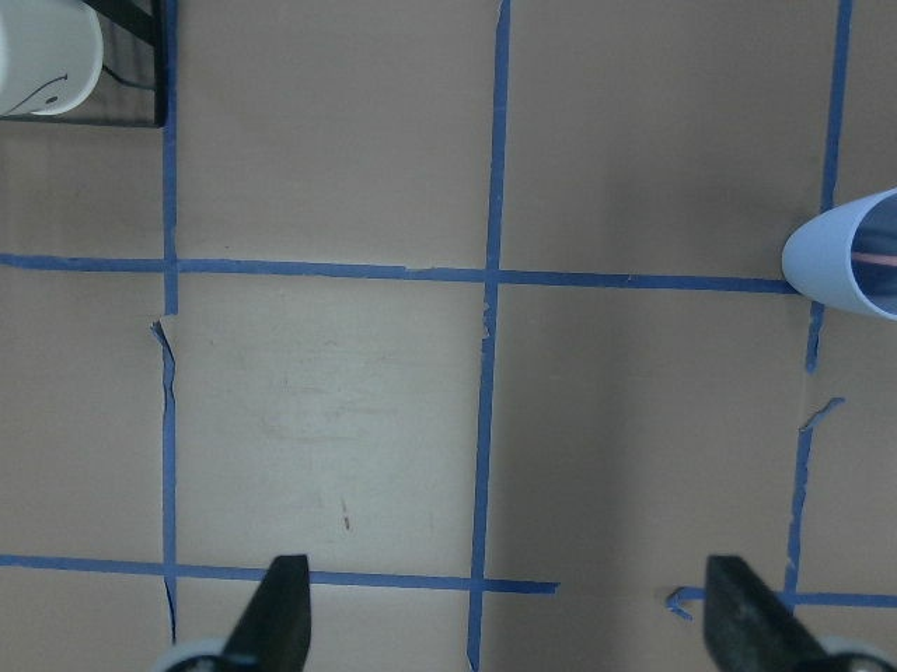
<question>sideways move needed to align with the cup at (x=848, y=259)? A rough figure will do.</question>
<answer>right by 22 centimetres</answer>
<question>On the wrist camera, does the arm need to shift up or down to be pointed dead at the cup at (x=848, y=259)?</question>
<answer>up</answer>
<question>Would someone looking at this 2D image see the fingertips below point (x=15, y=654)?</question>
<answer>no</answer>
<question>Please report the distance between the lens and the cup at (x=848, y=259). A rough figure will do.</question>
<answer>38 centimetres</answer>
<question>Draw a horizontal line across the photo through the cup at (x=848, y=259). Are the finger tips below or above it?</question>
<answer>below</answer>
